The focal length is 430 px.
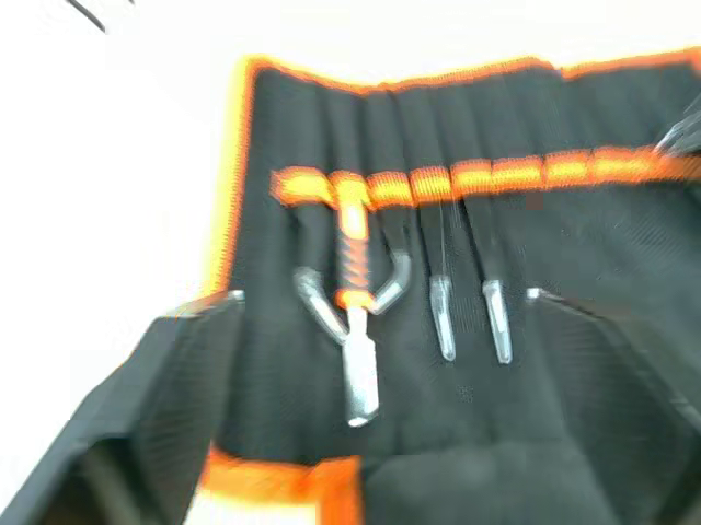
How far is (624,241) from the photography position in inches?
5.98

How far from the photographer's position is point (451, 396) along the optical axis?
13.2cm

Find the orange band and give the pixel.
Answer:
(515, 174)

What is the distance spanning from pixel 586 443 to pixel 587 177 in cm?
12.0

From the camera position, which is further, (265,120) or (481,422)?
(265,120)

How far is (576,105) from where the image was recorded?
0.188m

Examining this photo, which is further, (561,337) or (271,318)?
(271,318)

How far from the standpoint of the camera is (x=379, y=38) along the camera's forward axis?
243 millimetres

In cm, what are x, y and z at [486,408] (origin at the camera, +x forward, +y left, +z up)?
(12.9, -4.1, -4.4)

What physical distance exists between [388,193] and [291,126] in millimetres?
60

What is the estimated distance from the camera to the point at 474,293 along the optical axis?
0.485 feet

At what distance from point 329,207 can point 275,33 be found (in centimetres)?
15.2

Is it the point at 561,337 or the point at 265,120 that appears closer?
the point at 561,337

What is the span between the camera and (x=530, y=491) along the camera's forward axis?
113 mm

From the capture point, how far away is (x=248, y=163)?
18.7 centimetres

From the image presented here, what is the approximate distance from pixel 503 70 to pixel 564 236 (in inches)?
3.83

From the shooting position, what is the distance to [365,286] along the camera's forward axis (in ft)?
0.494

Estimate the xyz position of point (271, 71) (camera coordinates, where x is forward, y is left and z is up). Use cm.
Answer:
(21.8, 4.0, 9.6)
